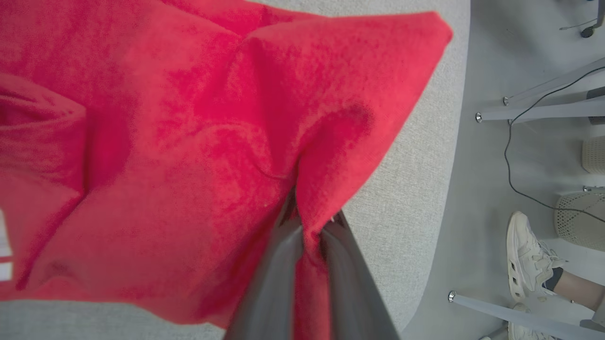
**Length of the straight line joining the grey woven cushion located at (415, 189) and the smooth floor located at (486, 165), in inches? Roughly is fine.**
42 in

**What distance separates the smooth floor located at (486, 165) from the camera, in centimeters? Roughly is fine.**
101 cm

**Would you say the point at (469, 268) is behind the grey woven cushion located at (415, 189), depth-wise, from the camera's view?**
yes

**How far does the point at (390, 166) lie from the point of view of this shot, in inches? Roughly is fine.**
8 in

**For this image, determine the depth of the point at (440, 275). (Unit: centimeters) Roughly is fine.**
97 cm

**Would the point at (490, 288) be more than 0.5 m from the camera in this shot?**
yes

